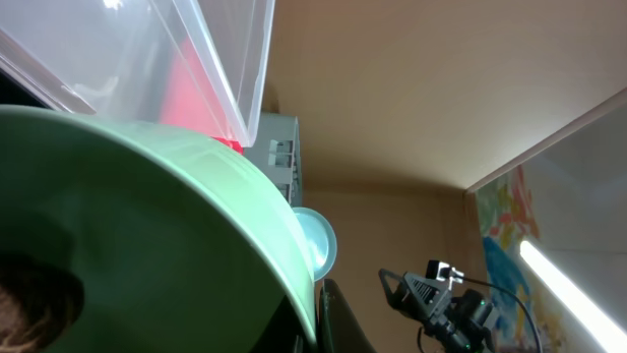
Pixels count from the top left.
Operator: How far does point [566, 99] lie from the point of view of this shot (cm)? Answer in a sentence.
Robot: That's 69.8 cm.
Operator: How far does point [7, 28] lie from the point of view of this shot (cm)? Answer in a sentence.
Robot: That's 15.4 cm.
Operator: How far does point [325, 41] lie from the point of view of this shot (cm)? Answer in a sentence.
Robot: That's 57.8 cm.
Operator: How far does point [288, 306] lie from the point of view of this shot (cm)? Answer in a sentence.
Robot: That's 7.3 cm.
